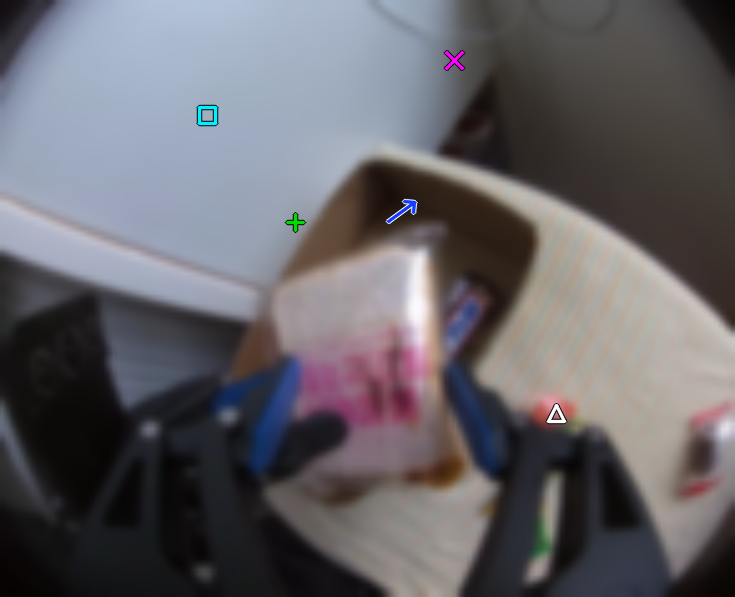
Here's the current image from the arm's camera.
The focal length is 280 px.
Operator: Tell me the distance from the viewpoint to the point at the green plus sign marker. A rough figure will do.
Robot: About 0.30 metres.
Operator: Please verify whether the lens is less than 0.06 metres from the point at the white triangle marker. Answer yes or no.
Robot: No.
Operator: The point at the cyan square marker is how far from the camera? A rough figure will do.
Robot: About 0.17 metres.
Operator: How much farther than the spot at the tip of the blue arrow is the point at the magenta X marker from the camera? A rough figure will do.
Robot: About 0.07 metres.
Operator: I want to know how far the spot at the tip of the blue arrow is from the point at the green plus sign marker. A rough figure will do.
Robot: About 0.13 metres.
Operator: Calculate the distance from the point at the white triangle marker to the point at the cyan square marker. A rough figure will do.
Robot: About 0.35 metres.
